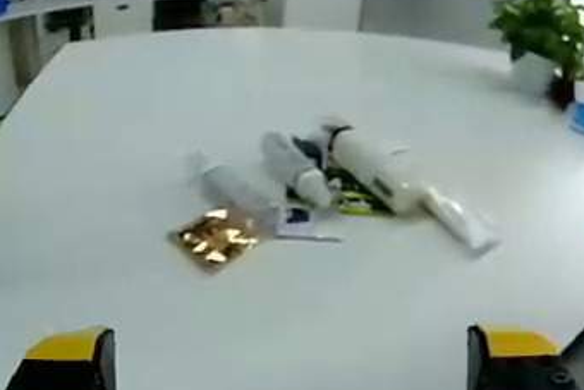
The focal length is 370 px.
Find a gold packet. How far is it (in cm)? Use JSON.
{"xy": [220, 234], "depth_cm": 32.5}
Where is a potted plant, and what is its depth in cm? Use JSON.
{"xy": [541, 24], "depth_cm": 80.4}
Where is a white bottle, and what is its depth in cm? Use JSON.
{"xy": [289, 165], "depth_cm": 38.4}
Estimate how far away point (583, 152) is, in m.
0.603
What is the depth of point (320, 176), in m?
0.373
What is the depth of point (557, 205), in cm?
41.5
